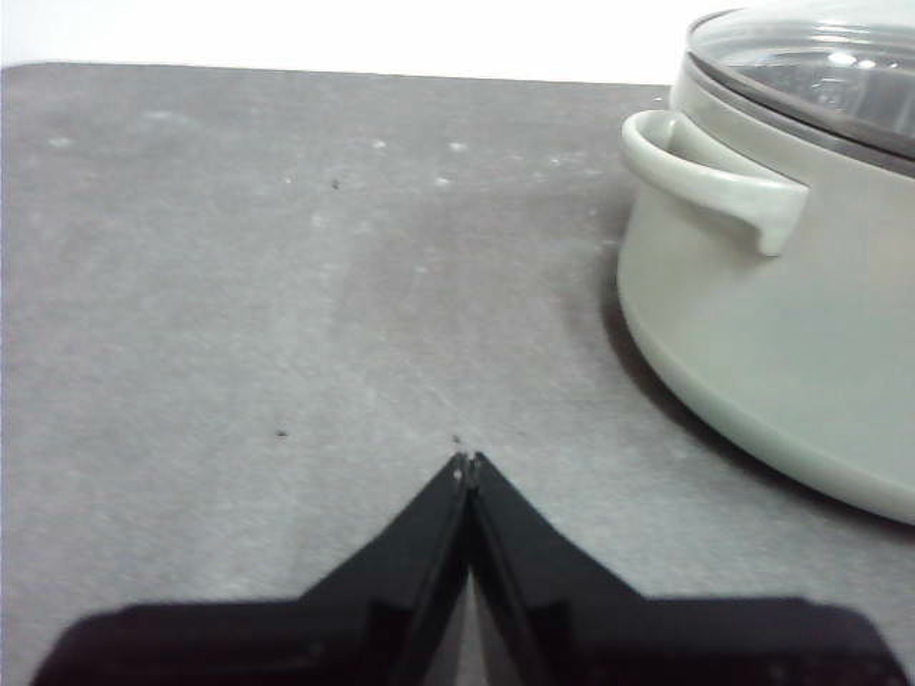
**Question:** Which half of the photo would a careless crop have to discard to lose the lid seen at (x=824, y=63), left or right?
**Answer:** right

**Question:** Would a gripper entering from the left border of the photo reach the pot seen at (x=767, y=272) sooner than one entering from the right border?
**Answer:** no

